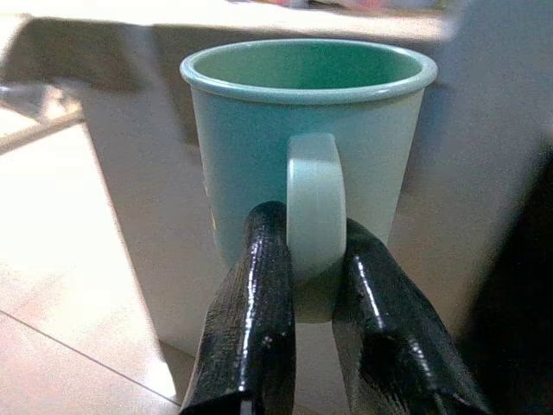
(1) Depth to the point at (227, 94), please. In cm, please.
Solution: The point at (227, 94) sits about 9.5 cm away.
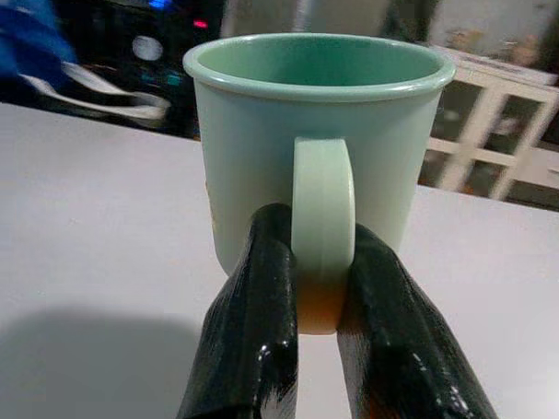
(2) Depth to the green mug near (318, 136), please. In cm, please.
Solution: The green mug near (318, 136) sits about 9.6 cm away.
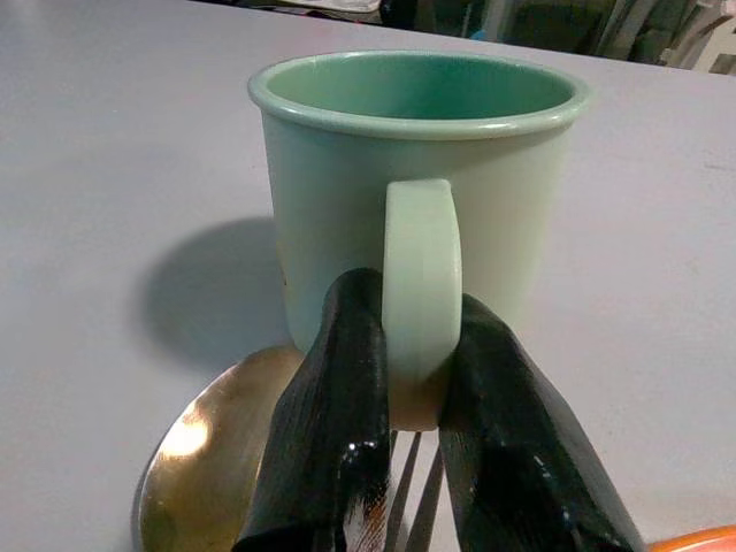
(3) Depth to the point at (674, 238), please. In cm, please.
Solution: The point at (674, 238) sits about 23.2 cm away.
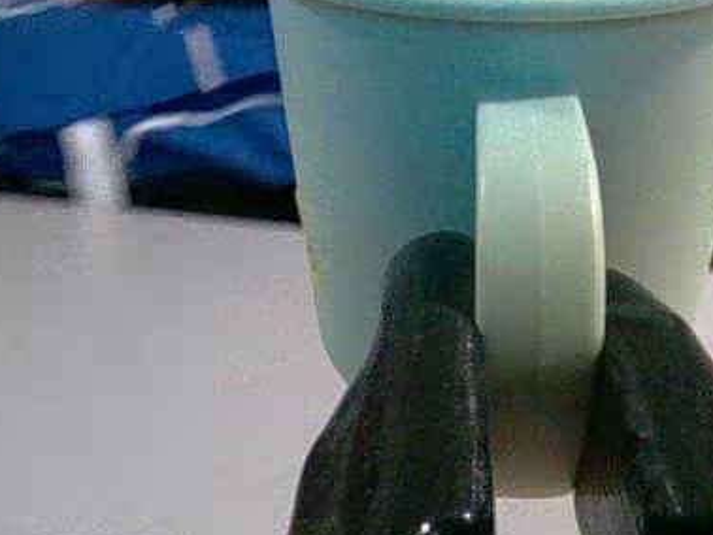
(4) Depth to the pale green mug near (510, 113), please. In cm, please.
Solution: The pale green mug near (510, 113) sits about 8.8 cm away.
